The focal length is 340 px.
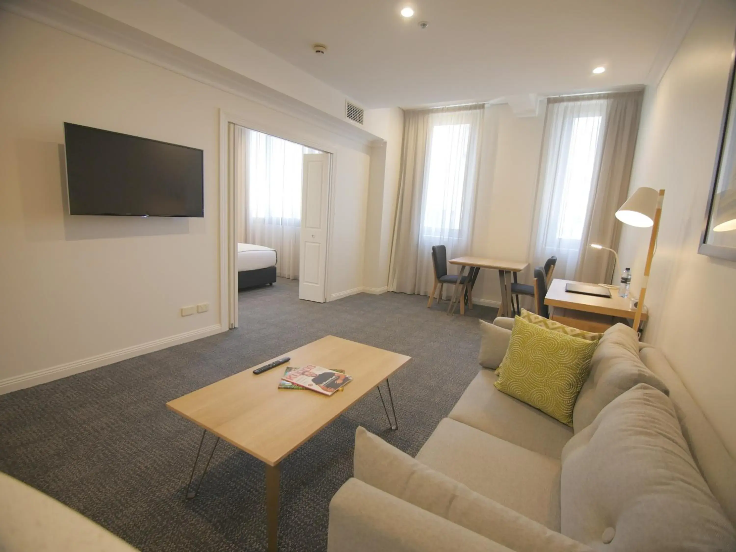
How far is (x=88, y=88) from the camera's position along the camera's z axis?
2340 mm

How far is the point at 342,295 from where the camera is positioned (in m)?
5.34

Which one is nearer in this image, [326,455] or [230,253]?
[326,455]

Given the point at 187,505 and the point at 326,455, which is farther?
the point at 326,455

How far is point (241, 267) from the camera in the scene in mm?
5141

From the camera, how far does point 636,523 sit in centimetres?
69

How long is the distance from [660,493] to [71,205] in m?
3.13

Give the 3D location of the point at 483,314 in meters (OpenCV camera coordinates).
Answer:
(1.63, 0.55, 4.86)

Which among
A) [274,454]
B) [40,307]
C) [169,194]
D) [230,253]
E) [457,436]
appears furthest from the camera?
[230,253]

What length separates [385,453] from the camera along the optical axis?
0.84m

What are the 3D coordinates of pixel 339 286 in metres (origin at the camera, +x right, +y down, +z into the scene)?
(-0.43, 0.16, 5.30)

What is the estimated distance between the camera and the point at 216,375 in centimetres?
263

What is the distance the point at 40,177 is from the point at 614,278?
219 inches

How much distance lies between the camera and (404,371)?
9.57ft

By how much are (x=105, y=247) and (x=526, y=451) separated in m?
3.00

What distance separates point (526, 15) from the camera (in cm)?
241

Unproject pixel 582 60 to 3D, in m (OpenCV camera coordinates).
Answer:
(1.88, -1.89, 3.02)

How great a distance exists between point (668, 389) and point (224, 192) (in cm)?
345

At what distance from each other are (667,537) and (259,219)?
6874mm

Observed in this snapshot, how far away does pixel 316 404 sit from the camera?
1.53m

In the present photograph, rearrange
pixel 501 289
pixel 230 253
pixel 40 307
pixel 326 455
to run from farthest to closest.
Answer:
1. pixel 501 289
2. pixel 230 253
3. pixel 40 307
4. pixel 326 455

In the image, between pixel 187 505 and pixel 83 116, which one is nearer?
pixel 187 505

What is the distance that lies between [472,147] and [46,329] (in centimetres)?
519
